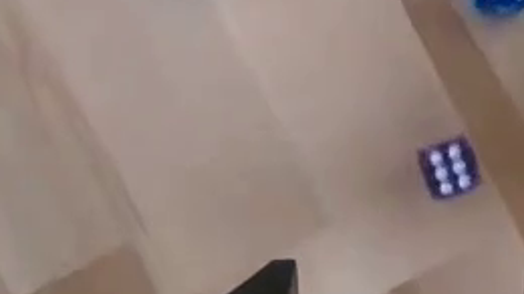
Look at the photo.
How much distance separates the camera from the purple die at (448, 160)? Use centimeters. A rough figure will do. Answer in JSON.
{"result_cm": 17}
